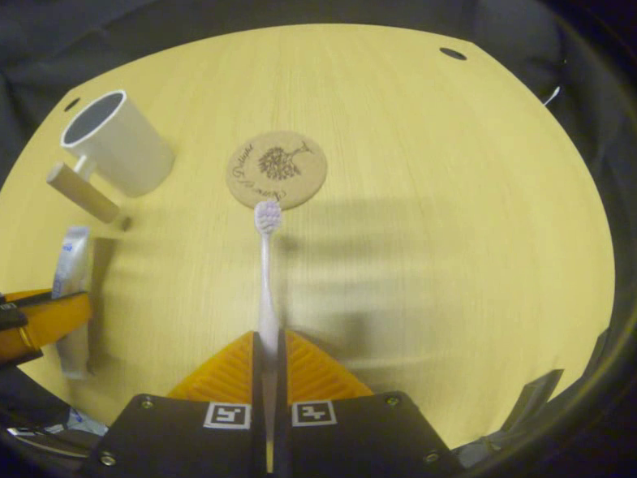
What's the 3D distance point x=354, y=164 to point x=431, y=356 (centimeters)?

approximately 19.9 cm

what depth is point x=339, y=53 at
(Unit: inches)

approximately 12.6 in

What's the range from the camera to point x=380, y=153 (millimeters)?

approximately 237 mm

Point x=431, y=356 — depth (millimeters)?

approximately 170 mm

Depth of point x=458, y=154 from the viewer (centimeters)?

approximately 23.6 cm

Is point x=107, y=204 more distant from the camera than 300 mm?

no

